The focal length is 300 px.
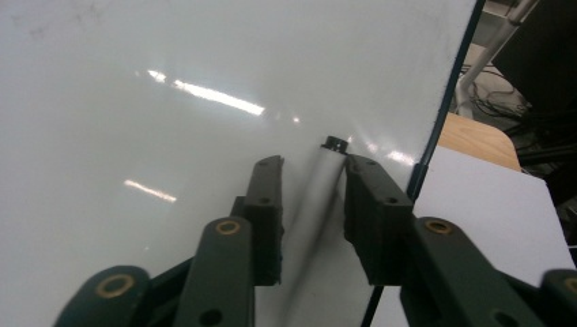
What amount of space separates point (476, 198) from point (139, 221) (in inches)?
11.39

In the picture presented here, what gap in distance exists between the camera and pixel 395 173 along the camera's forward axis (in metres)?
0.107

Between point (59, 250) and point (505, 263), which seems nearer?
point (59, 250)

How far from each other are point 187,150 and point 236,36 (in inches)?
1.82

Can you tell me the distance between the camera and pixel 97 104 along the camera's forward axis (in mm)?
111

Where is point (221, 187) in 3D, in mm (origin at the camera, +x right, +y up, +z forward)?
(-24, -8, 108)

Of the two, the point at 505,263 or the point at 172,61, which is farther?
the point at 505,263

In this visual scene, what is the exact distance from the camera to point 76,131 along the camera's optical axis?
11.2 cm

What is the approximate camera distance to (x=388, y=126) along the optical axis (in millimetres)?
107

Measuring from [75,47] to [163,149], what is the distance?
0.052m

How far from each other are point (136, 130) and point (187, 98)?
0.022 metres

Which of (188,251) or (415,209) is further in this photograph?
(415,209)

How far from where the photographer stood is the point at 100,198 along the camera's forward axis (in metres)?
0.111

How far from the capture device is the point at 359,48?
108 millimetres

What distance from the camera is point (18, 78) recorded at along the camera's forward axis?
0.369 ft

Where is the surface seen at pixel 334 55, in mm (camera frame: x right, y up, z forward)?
(17, 40, 108)

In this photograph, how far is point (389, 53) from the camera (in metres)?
0.107

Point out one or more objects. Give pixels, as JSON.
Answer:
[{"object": "marker", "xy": [320, 198]}]
